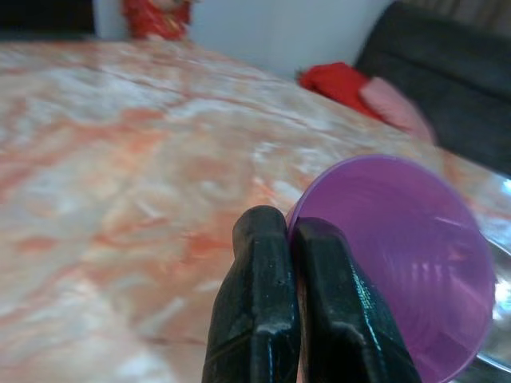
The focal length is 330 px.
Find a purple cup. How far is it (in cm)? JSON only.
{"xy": [416, 239], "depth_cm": 13.1}
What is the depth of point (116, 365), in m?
0.19
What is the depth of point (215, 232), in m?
0.30
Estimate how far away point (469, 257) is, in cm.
12.1
